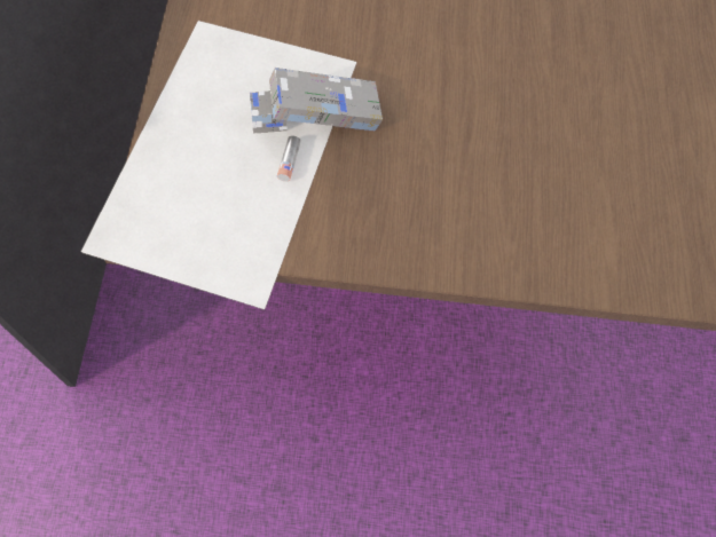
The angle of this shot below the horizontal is 65°.
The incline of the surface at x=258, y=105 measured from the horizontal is 0°.
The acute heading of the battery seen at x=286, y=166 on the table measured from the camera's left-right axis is 79°.
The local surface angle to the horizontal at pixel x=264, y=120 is 89°.
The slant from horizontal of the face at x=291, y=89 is 19°.
